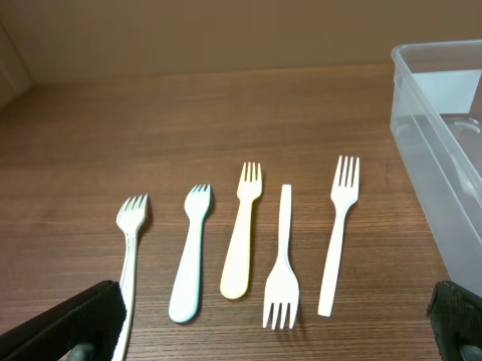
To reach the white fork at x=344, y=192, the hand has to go right.
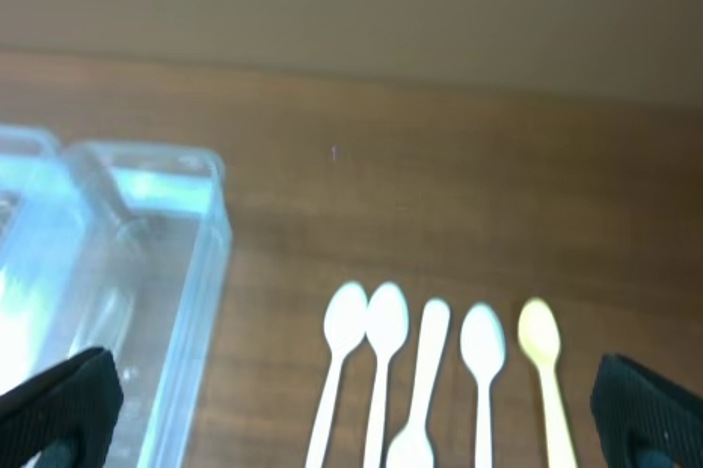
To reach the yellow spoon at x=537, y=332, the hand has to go right.
